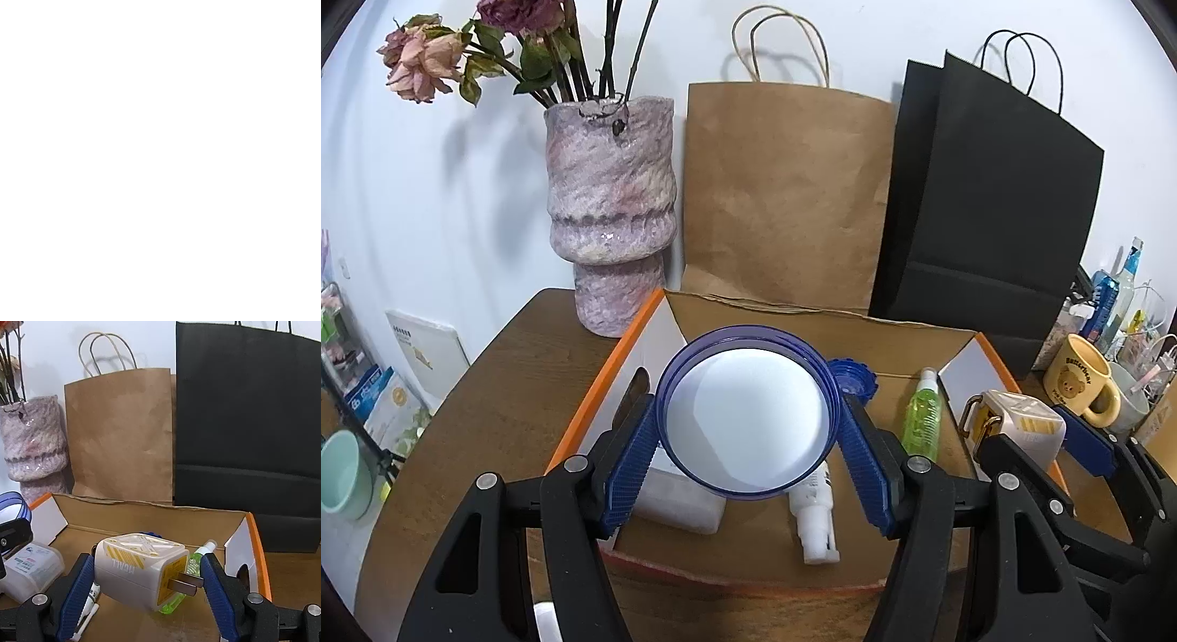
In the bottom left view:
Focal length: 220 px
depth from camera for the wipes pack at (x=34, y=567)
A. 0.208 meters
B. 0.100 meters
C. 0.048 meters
A

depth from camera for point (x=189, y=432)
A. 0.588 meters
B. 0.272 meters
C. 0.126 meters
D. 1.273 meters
B

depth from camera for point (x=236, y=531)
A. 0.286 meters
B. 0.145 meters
A

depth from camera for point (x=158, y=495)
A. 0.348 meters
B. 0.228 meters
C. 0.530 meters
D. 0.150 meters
A

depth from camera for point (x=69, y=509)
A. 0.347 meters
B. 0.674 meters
A

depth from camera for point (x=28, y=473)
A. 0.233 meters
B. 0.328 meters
B

